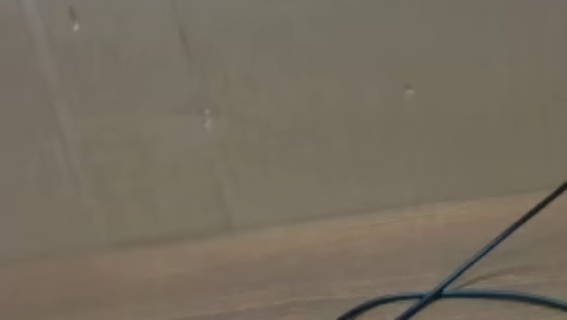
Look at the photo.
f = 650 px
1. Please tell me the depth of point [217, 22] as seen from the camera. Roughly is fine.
~0.61m
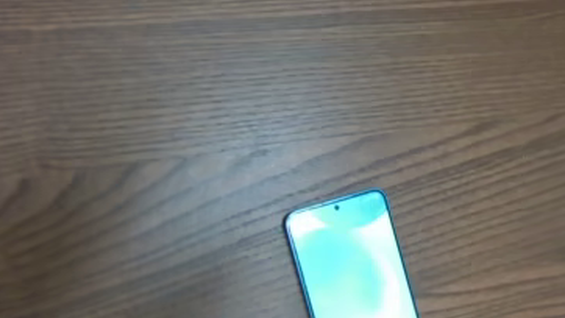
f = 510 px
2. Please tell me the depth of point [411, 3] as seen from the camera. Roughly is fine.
~0.39m
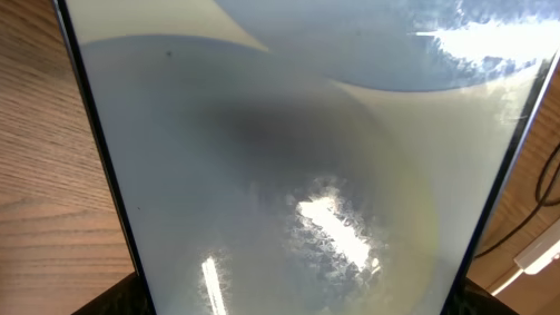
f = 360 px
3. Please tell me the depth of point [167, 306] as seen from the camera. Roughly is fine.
~0.09m
